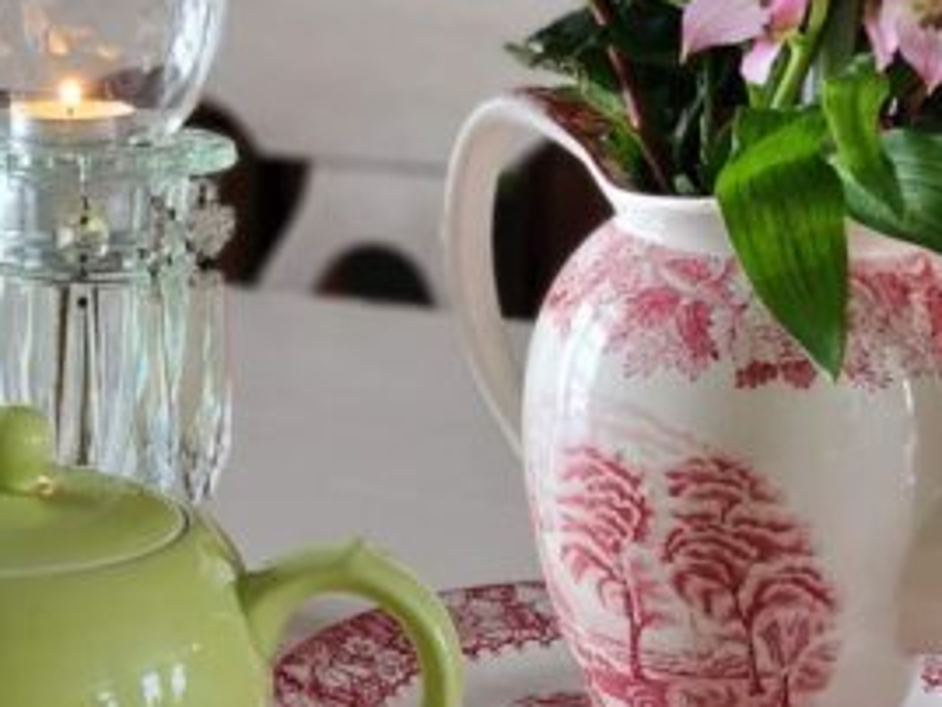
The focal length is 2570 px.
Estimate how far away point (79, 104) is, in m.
0.775
